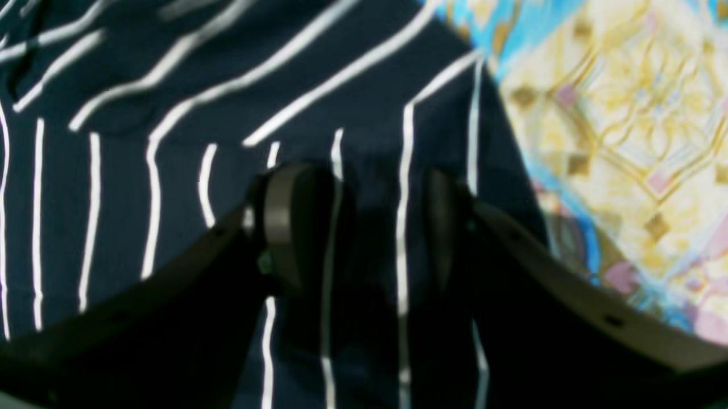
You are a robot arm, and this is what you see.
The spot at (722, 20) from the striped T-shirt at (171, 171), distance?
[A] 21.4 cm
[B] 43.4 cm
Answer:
[A] 21.4 cm
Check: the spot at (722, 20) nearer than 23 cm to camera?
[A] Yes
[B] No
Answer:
[A] Yes
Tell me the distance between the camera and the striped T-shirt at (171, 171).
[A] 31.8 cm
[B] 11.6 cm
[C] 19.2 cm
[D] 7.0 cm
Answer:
[B] 11.6 cm
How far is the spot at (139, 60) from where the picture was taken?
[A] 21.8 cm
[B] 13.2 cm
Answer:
[B] 13.2 cm
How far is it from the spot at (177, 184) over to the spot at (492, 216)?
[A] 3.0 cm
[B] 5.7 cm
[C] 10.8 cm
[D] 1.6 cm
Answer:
[C] 10.8 cm
